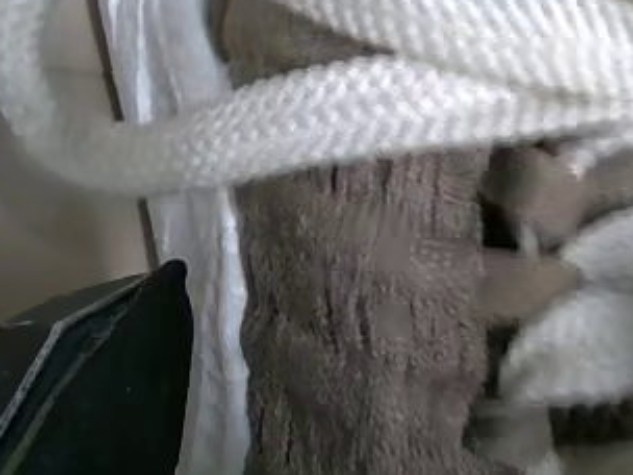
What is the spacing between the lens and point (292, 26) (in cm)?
9.2

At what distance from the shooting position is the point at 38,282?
128 millimetres

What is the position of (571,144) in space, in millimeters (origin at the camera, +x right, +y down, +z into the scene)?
(28, -10, 87)

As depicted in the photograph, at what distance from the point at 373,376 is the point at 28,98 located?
5.1 cm

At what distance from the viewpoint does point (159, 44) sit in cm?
14.1

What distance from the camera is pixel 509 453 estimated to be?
92mm

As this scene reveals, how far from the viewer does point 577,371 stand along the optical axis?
9.5cm

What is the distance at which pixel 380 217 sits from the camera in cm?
8.6

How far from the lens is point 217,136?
8.8 centimetres

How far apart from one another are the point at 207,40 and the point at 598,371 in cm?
7.6

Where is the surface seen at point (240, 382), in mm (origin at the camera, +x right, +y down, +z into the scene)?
(-10, 19, 109)

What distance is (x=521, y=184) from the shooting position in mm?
89

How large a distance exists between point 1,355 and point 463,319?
46 millimetres

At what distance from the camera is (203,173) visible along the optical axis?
0.089 m

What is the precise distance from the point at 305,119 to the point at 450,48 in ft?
0.055

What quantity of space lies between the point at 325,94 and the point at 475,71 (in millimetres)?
16

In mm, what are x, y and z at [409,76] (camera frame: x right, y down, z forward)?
(10, -16, 82)

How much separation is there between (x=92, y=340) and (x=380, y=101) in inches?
1.40
